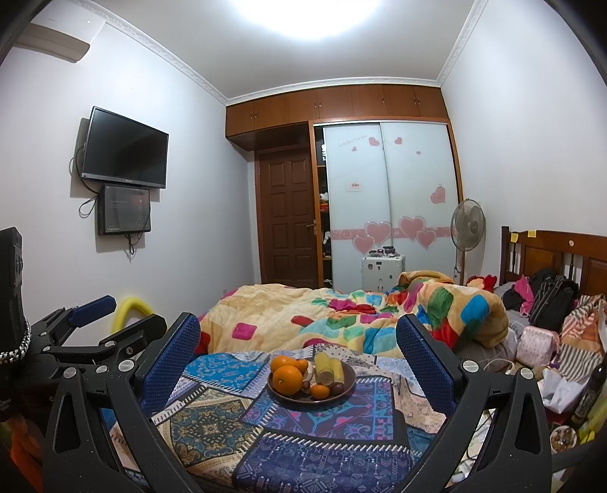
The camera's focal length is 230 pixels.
Which is at a greater distance from the camera, the point at (257, 108) or the point at (249, 209)? Answer in JSON.

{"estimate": "point at (249, 209)"}

Give me the range from the camera to the point at (364, 178). Answer in cm. Answer in JSON.

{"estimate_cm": 222}

Estimate the camera's range to the point at (219, 117). Answer in cm. Answer in JSON.

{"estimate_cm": 231}

Range to the point at (315, 118)? Answer in cm. Answer in JSON.

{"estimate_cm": 221}

Does the point at (392, 250) lie beyond 490 cm of the camera? Answer in JSON.

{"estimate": false}

Can you measure the point at (392, 250) to the point at (364, 178)? Answer in cm. Answer in JSON.

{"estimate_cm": 79}

